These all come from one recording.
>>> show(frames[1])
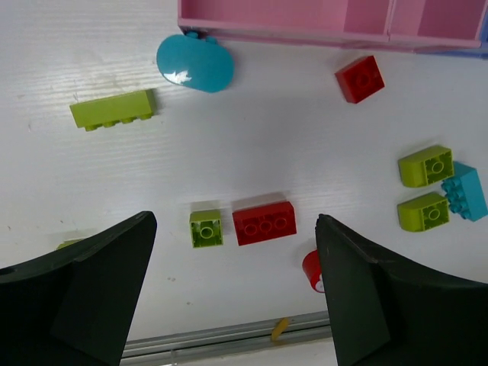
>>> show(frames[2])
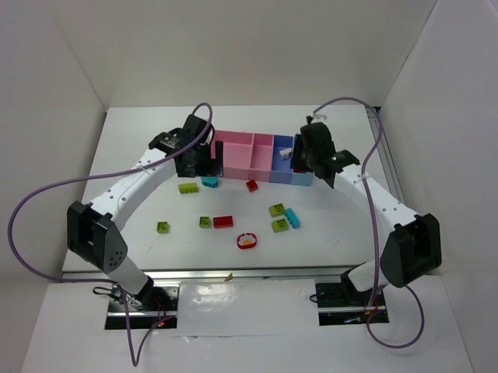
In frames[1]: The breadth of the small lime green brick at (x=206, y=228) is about 3.2 cm.
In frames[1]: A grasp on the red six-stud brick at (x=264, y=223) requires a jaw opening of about 3.7 cm.
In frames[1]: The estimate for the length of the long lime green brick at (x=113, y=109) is 7.1 cm.
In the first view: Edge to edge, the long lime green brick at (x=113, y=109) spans 2.2 cm.
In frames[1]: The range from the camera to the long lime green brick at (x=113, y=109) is 24.7 cm.
